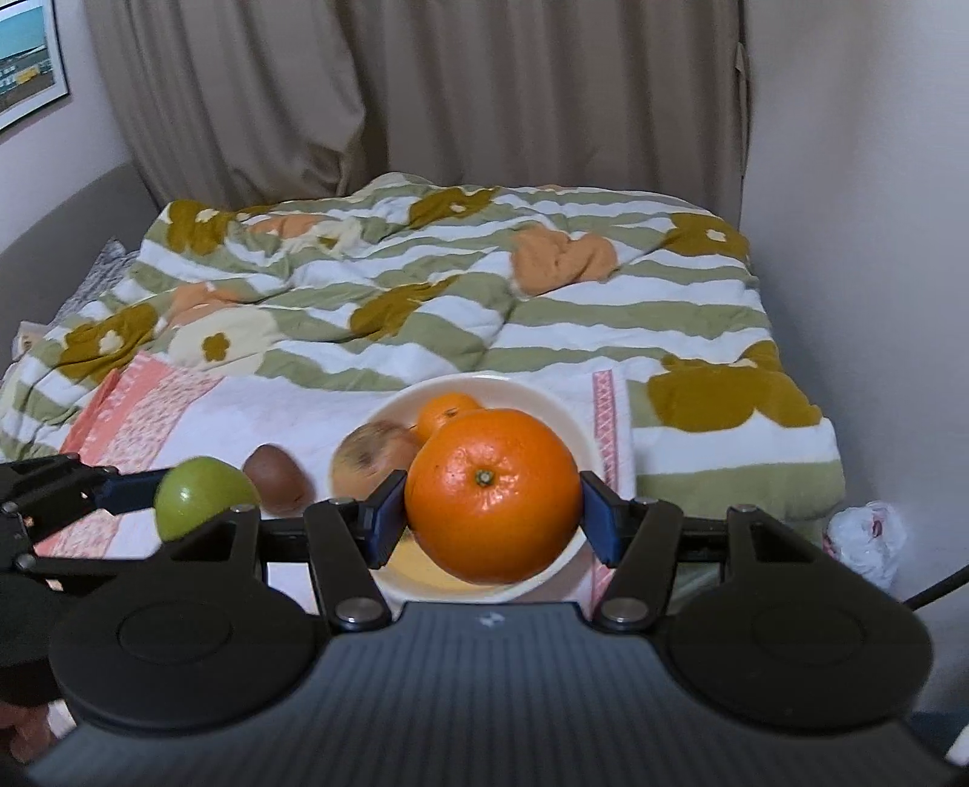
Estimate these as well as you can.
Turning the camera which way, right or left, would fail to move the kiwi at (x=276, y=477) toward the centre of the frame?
right
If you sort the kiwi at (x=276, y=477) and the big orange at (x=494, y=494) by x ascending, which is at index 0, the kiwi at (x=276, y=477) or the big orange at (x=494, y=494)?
the kiwi
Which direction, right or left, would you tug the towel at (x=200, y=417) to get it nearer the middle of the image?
right
